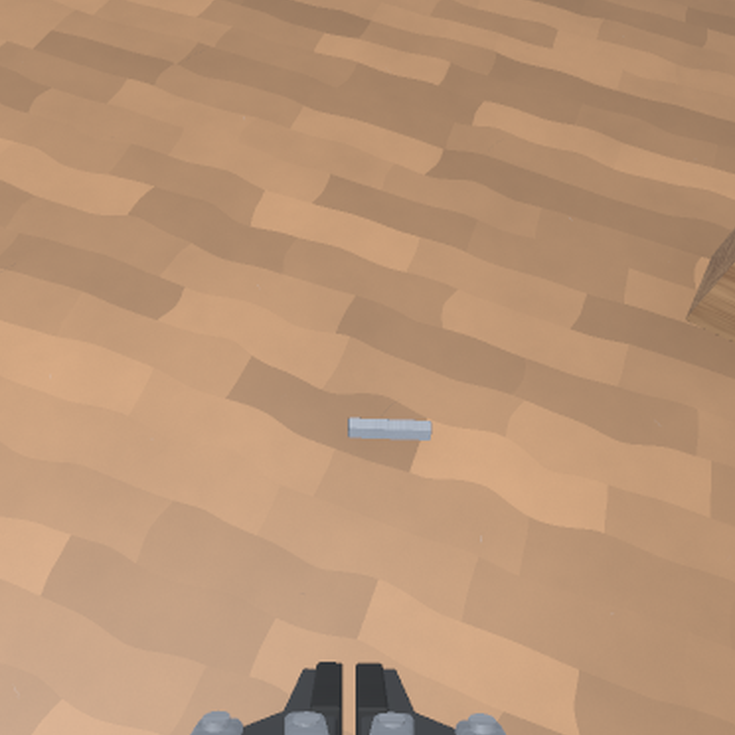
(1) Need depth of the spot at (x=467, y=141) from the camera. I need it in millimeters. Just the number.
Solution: 393
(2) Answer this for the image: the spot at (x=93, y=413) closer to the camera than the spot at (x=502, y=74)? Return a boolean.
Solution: True
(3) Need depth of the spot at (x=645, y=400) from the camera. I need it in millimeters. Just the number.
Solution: 296
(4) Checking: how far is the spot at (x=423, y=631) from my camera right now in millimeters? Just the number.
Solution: 226
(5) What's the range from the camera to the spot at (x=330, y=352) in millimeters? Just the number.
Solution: 295
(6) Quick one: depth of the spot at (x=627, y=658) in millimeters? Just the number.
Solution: 228
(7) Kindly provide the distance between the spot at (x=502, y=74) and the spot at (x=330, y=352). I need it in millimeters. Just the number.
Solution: 256
